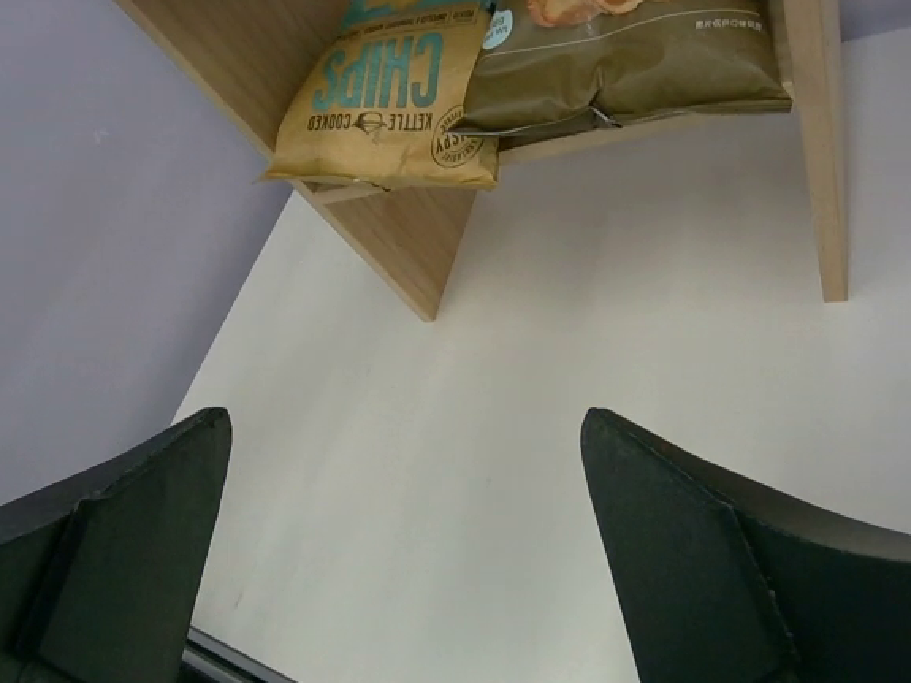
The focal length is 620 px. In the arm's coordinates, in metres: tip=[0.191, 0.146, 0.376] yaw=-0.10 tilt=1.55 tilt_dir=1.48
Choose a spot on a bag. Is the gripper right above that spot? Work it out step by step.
Bag: at (596, 40)
Where the gripper would land: (725, 678)
Error right in the picture ≈ 0.071 m, ignoring height (the point only appears left of the landing spot because of the viewpoint)
Error up in the picture ≈ 0.277 m
Picture right, in the arm's axes = (cos(yaw), sin(yaw)) = (cos(-0.10), sin(-0.10)) = (0.995, -0.100)
Picture up, in the arm's axes = (-sin(yaw), cos(yaw)) = (0.100, 0.995)
Move = error right × picture right + error up × picture up = 0.071 × (0.995, -0.100) + 0.277 × (0.100, 0.995) = (0.098, 0.269) m
Goal = tip + move = (0.191, 0.146) + (0.098, 0.269) = (0.289, 0.415) m
Distance to move = √(0.098² + 0.269²) = 0.286 m
Lined up (within 0.02 m)? 0.286 ≥ 0.02, so no
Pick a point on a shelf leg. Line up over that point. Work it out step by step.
Shelf leg: at (810, 92)
Where the gripper would land: (725, 678)
Error right in the picture ≈ 0.157 m
Error up in the picture ≈ 0.231 m
Picture right, in the arm's axes = (cos(yaw), sin(yaw)) = (cos(-0.10), sin(-0.10)) = (0.995, -0.100)
Picture up, in the arm's axes = (-sin(yaw), cos(yaw)) = (0.100, 0.995)
Move = error right × picture right + error up × picture up = 0.157 × (0.995, -0.100) + 0.231 × (0.100, 0.995) = (0.179, 0.214) m
Goal = tip + move = (0.191, 0.146) + (0.179, 0.214) = (0.370, 0.360) m
Distance to move = √(0.179² + 0.214²) = 0.279 m
Already lined up (within 0.02 m)? 0.279 ≥ 0.02, so no
